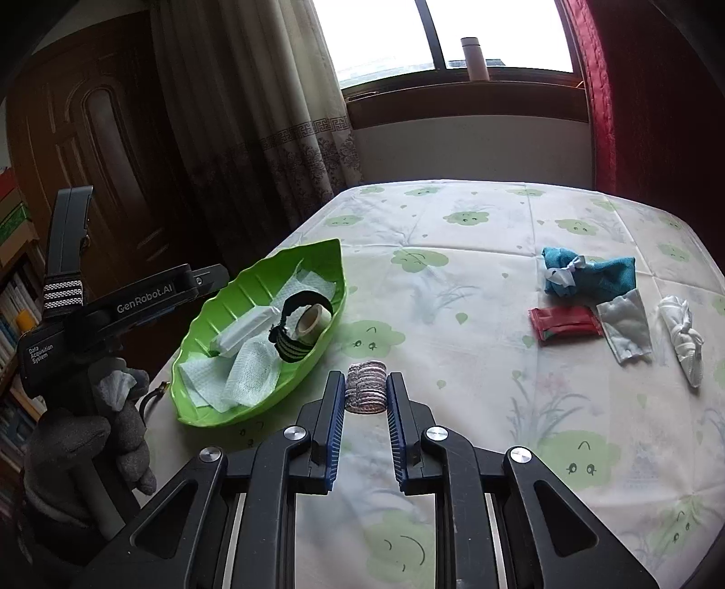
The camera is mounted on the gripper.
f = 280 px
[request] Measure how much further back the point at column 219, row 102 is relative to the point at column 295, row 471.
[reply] 0.673 metres
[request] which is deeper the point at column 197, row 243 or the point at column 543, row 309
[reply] The point at column 197, row 243
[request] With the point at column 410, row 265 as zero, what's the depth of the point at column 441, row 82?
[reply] 0.362 metres
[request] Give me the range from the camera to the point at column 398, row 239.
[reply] 0.364 metres
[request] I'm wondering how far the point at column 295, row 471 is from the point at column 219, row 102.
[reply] 1.190 metres
